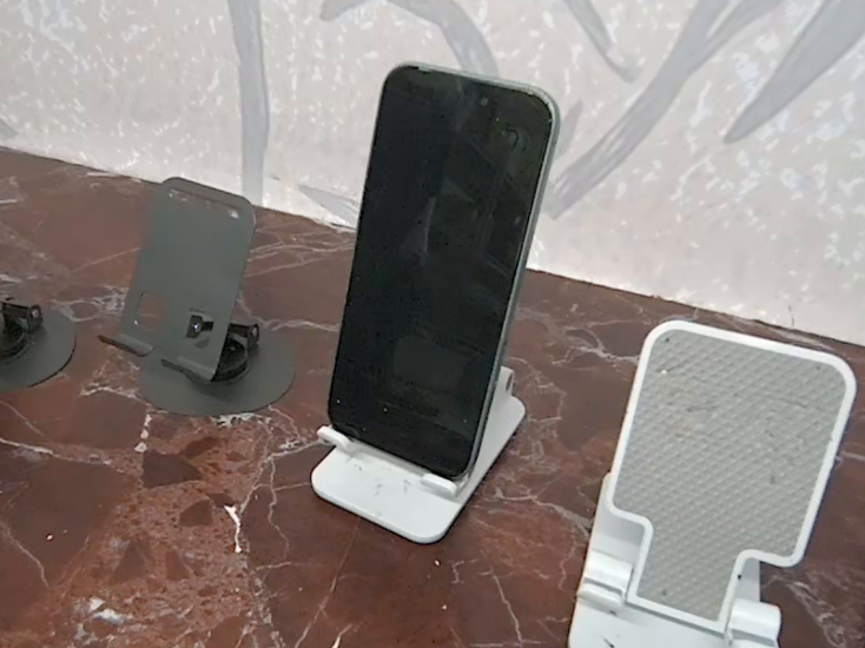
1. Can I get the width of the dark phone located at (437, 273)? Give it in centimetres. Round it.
7
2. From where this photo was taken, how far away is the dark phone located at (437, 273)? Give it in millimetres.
314
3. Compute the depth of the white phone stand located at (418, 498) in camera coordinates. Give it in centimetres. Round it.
35
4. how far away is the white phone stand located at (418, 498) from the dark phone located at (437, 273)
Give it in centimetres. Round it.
9
